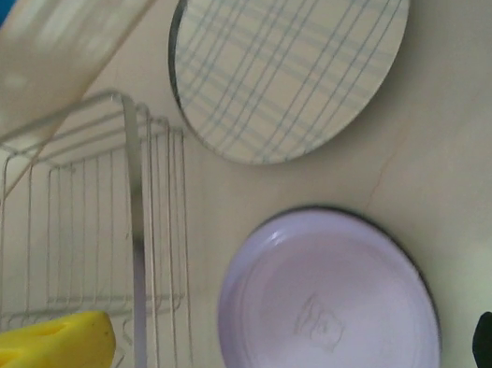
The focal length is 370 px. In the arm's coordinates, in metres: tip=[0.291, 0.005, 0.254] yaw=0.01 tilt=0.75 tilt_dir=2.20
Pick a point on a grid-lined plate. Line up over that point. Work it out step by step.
Grid-lined plate: at (280, 58)
Where the gripper would land: (432, 271)
Gap right in the picture ≈ -0.125 m
Gap up in the picture ≈ 0.200 m
Picture right, in the arm's axes = (cos(yaw), sin(yaw)) = (cos(0.01), sin(0.01)) = (1.000, 0.010)
Picture up, in the arm's axes = (-sin(yaw), cos(yaw)) = (-0.010, 1.000)
Move = gap right × picture right + gap up × picture up = -0.125 × (1.000, 0.010) + 0.200 × (-0.010, 1.000) = (-0.127, 0.199) m
New position = tip + move = (0.291, 0.005) + (-0.127, 0.199) = (0.164, 0.204) m
Length of the move = √((-0.127)² + 0.199²) = 0.236 m
Lined up already (within 0.02 m)? 0.236 ≥ 0.02, so no
